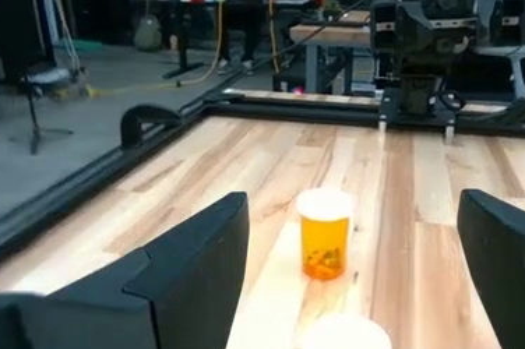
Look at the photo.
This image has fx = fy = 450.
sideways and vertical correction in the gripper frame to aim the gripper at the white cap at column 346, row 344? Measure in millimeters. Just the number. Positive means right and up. [5, -125]
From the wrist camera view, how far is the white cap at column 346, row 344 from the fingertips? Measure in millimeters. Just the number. 151
